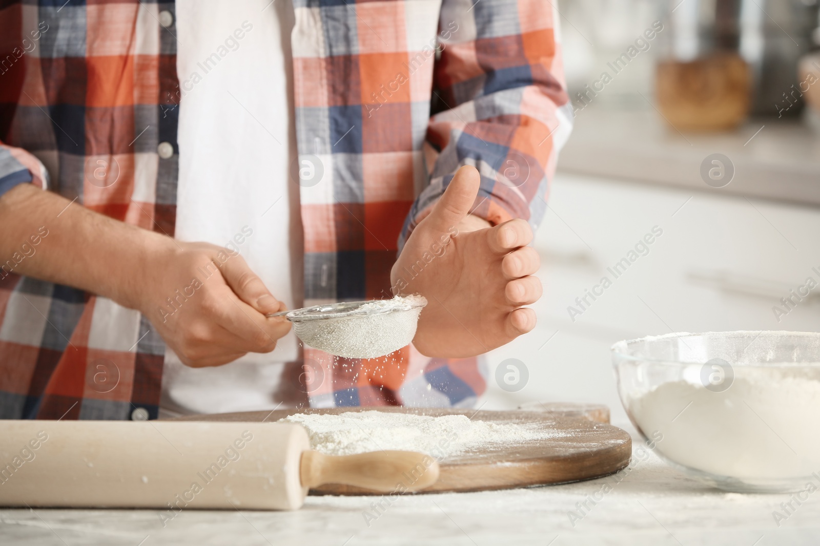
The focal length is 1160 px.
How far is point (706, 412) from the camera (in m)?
0.71
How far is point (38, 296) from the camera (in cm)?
107.0
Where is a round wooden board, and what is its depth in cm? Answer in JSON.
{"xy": [506, 460], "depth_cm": 77.0}
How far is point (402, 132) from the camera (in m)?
1.06
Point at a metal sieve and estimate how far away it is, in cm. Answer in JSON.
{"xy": [357, 326], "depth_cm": 86.5}
